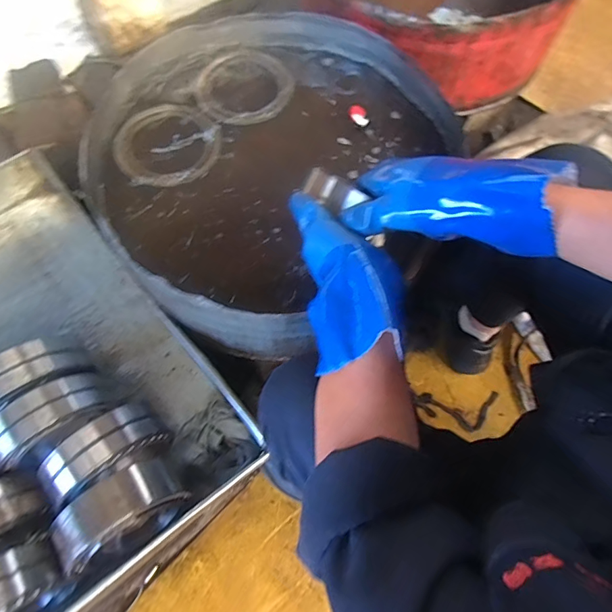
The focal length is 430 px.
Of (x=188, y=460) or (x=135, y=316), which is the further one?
(x=135, y=316)

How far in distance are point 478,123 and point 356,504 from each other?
1.065 m

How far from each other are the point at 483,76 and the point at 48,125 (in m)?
0.981

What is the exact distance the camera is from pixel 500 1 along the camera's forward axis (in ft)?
3.387

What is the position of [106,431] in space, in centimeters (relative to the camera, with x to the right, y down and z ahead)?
(-27.1, 17.1, 58.9)

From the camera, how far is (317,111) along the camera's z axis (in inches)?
28.41

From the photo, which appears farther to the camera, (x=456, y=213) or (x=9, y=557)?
(x=9, y=557)

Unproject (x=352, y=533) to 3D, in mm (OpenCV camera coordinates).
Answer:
(31, 149, 285)

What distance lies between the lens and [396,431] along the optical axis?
33.4cm

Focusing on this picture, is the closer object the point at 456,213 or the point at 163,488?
the point at 456,213

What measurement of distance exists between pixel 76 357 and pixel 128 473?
0.646 feet

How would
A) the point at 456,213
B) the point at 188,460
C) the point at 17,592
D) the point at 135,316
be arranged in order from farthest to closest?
1. the point at 135,316
2. the point at 188,460
3. the point at 17,592
4. the point at 456,213

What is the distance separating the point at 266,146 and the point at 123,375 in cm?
45.4

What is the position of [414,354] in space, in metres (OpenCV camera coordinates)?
(0.223, 0.099, 0.891)

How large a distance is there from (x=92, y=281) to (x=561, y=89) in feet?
4.068

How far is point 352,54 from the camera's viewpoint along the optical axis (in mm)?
773

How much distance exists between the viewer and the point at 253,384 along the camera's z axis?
0.838 meters

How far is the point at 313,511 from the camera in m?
0.306

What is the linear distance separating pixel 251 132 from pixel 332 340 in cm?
45.6

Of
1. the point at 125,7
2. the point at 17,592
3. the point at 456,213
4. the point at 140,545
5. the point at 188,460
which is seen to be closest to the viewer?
the point at 456,213

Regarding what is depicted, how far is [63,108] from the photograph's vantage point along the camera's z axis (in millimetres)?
1066

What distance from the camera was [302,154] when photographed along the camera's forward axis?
0.684m

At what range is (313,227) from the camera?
1.451ft
